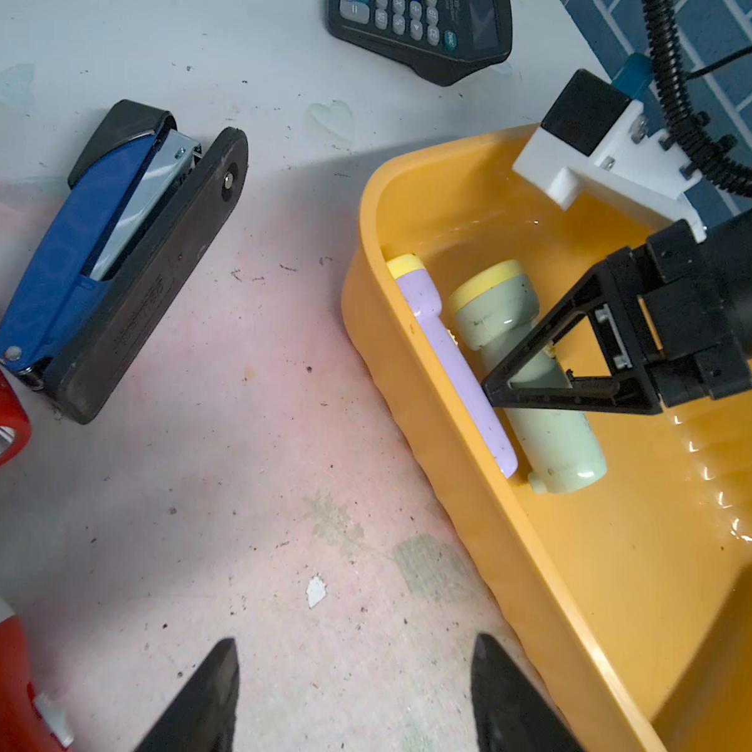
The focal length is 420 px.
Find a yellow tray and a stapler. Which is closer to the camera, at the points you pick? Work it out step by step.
Yellow tray: at (704, 591), depth: about 28.6 cm
Stapler: at (153, 197), depth: about 20.0 cm
Depths: 20.0 < 28.6
Answer: stapler
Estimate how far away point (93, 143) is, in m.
0.20
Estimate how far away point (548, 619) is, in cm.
18.1
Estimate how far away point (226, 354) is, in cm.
21.8
